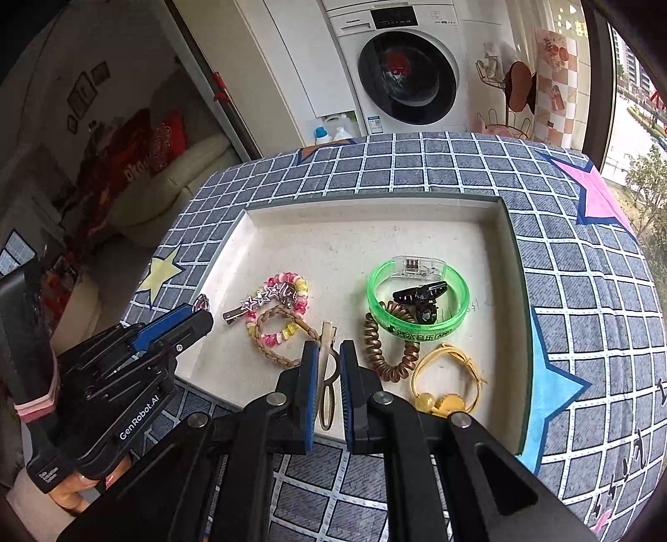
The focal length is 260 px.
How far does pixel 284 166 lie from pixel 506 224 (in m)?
0.35

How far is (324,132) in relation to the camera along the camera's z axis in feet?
3.91

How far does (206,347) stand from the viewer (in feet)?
0.78

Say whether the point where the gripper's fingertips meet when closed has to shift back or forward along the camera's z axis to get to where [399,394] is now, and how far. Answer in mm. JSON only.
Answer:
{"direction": "forward", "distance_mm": 31}

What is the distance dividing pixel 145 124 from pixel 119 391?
2316 millimetres

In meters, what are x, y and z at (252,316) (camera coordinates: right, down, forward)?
(-0.069, 0.030, 0.230)

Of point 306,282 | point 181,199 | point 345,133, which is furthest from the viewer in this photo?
point 345,133

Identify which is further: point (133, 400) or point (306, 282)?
point (306, 282)

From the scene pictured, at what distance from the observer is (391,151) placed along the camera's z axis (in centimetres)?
32.8

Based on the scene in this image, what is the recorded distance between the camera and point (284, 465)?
15.6cm

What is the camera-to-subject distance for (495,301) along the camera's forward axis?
0.17m

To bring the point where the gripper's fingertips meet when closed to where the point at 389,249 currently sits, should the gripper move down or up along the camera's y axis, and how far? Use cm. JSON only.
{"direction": "up", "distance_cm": 6.9}

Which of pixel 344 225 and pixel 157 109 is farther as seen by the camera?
pixel 157 109

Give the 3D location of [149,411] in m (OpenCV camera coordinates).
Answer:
(-0.090, 0.064, 0.095)

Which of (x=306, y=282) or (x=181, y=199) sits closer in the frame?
(x=306, y=282)

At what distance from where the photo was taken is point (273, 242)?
29.1 cm

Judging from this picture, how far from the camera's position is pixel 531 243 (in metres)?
0.19

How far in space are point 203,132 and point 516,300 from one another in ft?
5.24

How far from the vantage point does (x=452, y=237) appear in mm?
216

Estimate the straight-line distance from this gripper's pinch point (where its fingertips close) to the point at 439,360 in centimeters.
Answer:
8.8

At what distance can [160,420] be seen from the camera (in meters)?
0.21

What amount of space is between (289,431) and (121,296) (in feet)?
6.62

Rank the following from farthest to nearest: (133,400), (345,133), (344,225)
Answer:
1. (345,133)
2. (344,225)
3. (133,400)

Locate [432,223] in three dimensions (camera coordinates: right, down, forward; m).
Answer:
(0.104, -0.060, 0.232)

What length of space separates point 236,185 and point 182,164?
77.9 centimetres

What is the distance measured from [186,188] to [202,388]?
3.415ft

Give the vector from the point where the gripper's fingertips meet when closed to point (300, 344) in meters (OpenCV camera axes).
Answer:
(-0.022, 0.012, 0.076)
